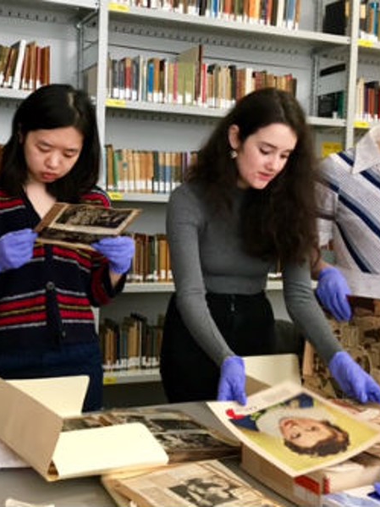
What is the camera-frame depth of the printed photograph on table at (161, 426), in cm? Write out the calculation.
Edge pixels: (91, 412), (239, 455)
Physical size parallel to the image plane ≈ 28.0 cm
Size in the image = √((239 − 91)² + (455 − 412)²) = 154 px
Focal length ≈ 630 px
Distance = focal length × physical size / size in the image = 630 × 28.0 / 154 = 114.5 cm
